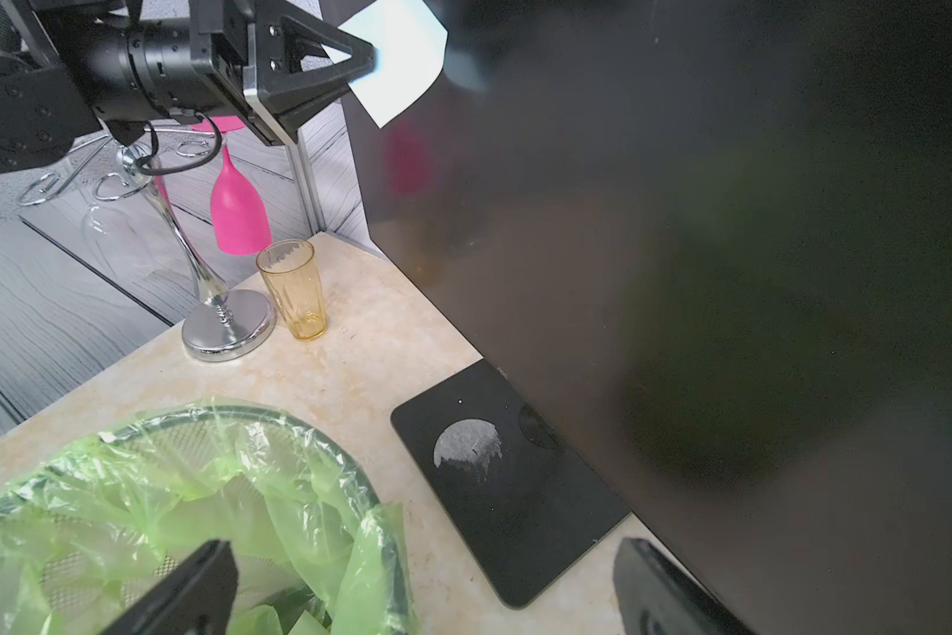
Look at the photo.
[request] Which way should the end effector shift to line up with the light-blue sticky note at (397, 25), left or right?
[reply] Confirmed: left.
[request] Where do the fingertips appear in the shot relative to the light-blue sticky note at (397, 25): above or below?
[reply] The fingertips appear below the light-blue sticky note at (397, 25) in the shot.
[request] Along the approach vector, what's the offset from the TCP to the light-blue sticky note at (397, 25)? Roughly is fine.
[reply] Looks like 24 centimetres.
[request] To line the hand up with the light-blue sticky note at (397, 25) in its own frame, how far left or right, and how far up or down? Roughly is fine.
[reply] Go 2 centimetres to the left and 13 centimetres up.
